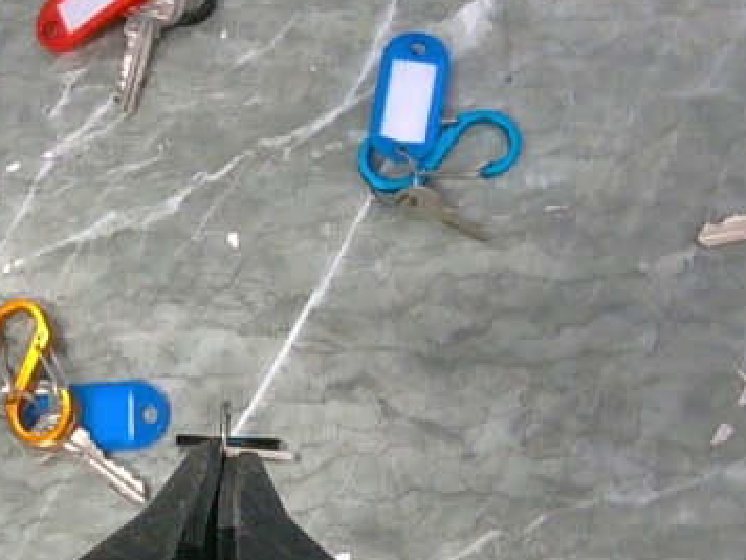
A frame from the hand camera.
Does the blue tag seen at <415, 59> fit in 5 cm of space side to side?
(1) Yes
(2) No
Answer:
1
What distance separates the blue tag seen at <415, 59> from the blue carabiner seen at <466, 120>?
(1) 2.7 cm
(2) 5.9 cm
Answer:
1
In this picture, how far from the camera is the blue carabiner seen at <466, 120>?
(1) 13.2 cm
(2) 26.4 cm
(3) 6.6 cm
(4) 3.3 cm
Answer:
2
